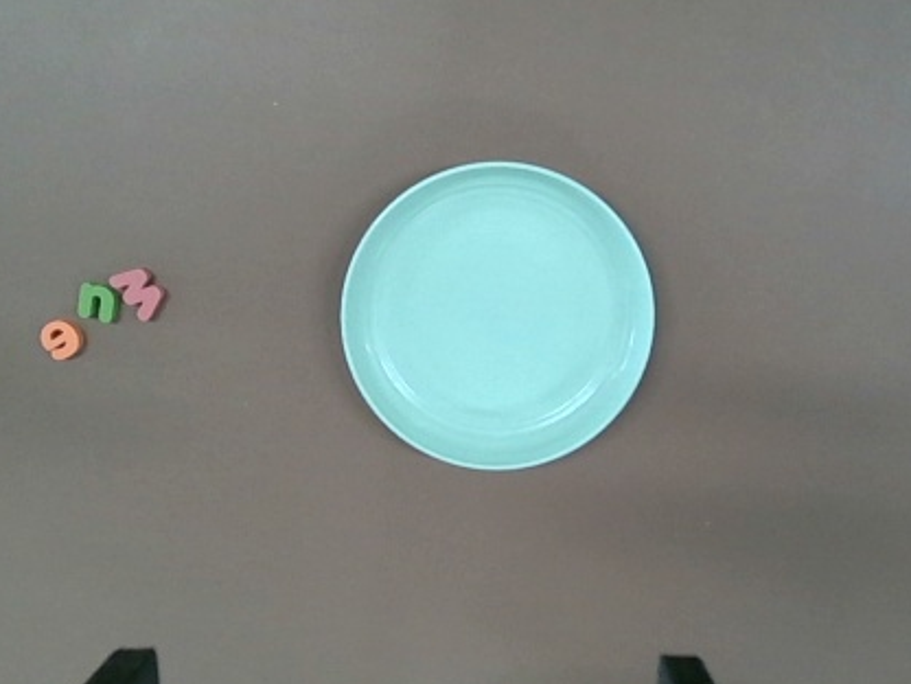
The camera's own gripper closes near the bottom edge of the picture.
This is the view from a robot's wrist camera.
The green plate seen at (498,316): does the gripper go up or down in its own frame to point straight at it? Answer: Move up.
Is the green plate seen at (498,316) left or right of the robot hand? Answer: Going by the photo, right.
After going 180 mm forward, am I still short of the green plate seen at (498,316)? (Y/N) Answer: Y
